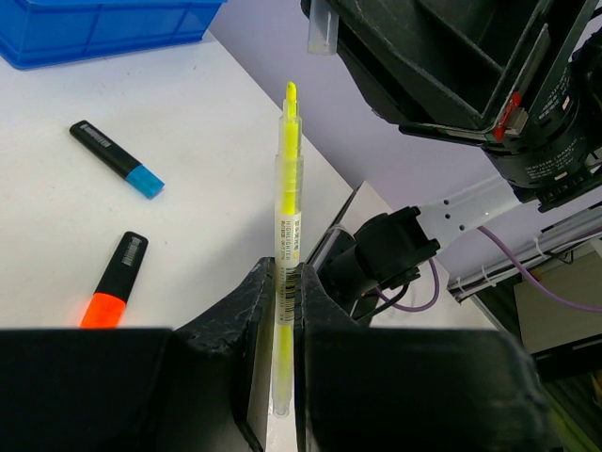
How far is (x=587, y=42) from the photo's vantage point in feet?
0.66

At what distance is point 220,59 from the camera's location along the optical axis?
2.138 feet

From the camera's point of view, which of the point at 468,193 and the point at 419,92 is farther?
the point at 468,193

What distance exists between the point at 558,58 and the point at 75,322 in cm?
35.3

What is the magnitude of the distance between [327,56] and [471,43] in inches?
22.90

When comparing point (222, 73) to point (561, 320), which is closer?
point (222, 73)

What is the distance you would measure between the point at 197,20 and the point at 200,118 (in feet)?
0.57

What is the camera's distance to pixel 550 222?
65.0 centimetres

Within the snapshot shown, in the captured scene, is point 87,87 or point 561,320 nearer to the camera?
point 87,87

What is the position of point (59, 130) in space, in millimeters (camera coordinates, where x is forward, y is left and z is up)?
(373, 247, 101)

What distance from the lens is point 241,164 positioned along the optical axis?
53.6 centimetres

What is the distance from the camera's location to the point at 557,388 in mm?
3203

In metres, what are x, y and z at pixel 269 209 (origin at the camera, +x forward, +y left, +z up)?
(0.528, 0.045, 0.028)

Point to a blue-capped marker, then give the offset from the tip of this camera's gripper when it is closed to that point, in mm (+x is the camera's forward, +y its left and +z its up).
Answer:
(118,161), offset (235, 185, 88)

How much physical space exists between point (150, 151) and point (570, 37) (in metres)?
0.41

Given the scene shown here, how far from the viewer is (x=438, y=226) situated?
1.432 ft

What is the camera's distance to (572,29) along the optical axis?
0.15 m

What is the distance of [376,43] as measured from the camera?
12.3 cm
